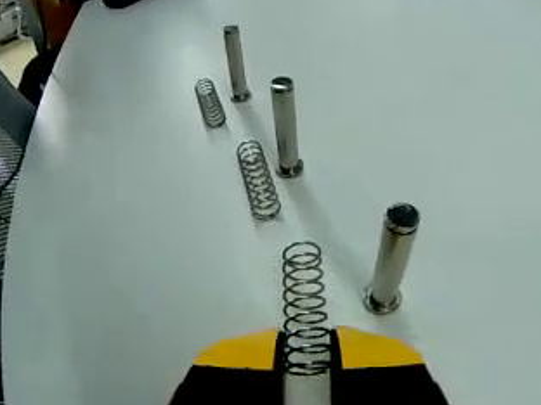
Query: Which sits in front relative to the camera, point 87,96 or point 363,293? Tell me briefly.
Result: Of point 87,96 and point 363,293, nearest the camera position is point 363,293.
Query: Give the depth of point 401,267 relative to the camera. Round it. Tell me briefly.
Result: The depth of point 401,267 is 5 in.
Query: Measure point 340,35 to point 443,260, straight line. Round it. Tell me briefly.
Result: The segment joining point 340,35 and point 443,260 has a length of 11 in.
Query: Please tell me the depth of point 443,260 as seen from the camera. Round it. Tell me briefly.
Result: Point 443,260 appears at a camera distance of 6 in.
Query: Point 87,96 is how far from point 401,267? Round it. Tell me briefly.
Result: The distance of point 401,267 from point 87,96 is about 13 in.
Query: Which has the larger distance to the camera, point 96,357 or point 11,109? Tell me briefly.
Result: Ranking point 96,357 and point 11,109 by depth, the farther comes out as point 11,109.
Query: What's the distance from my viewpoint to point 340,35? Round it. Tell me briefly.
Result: In camera coordinates, point 340,35 has a depth of 14 in.
